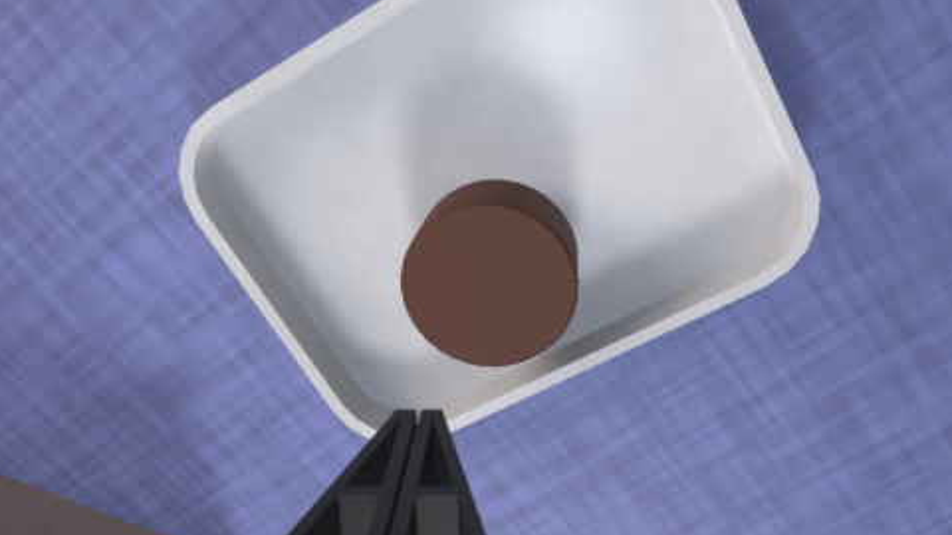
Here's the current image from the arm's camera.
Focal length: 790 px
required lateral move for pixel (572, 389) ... right
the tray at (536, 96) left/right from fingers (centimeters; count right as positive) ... 2.5
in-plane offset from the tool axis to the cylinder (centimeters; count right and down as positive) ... (1.1, -0.5)
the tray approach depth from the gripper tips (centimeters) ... 11.5
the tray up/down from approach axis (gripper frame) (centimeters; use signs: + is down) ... -5.6
